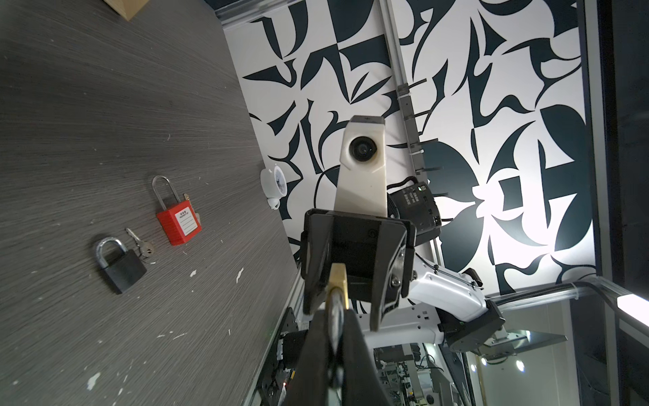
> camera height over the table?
259 mm.
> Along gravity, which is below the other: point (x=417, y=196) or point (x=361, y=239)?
Point (x=361, y=239).
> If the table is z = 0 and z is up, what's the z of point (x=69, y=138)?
0 mm.
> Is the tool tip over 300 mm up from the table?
No.
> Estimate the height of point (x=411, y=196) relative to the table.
313 mm.
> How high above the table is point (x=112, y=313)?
0 mm.
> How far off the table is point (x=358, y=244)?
245 mm.
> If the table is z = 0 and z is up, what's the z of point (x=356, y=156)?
261 mm.
